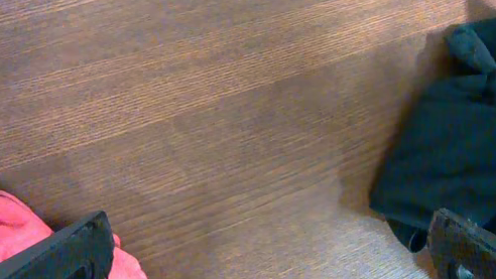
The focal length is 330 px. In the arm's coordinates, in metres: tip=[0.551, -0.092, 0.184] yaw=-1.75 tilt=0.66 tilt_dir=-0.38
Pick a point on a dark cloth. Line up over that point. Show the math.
Dark cloth: pixel (495, 140)
Where the gripper would land: (236, 192)
Error right in the image ~ 0.213 m
Error up in the image ~ 0.046 m
Image right, in the arm's axes = (cos(yaw), sin(yaw)) = (cos(-1.75), sin(-1.75)) = (-0.178, -0.984)
Image up, in the arm's axes = (-sin(yaw), cos(yaw)) = (0.984, -0.178)
Move = error right * image right + error up * image up = 0.213 * (-0.178, -0.984) + 0.046 * (0.984, -0.178) = (0.007, -0.218) m
Goal = tip + move = (0.551, -0.092) + (0.007, -0.218) = (0.558, -0.310) m
Length of the move = sqrt(0.007**2 + (-0.218)**2) = 0.218 m
Lined up already (within 0.02 m)? 0.218 >= 0.02, so no
